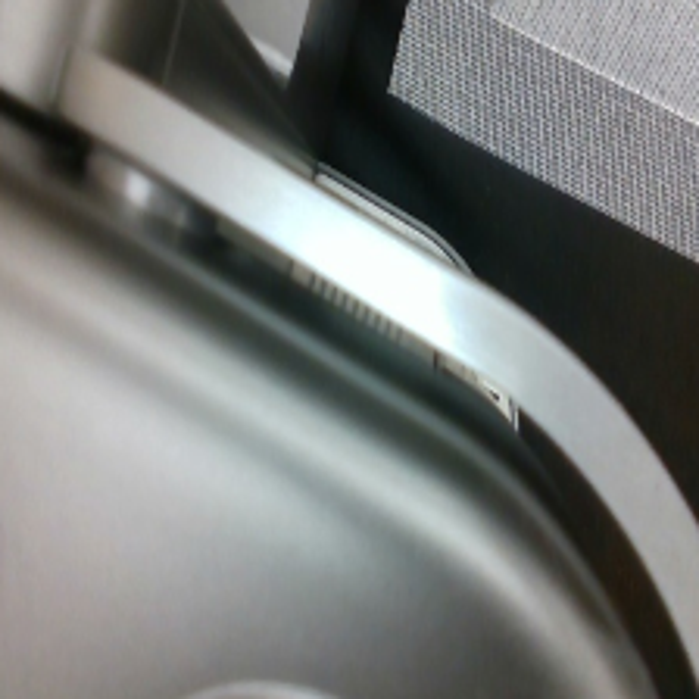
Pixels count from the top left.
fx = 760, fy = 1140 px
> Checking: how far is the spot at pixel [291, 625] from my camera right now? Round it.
That's 9 cm.
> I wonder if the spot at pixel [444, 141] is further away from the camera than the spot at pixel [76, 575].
Yes
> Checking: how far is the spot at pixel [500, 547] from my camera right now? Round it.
It's 9 cm away.
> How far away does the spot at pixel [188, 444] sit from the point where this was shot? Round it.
It's roughly 9 cm from the lens.
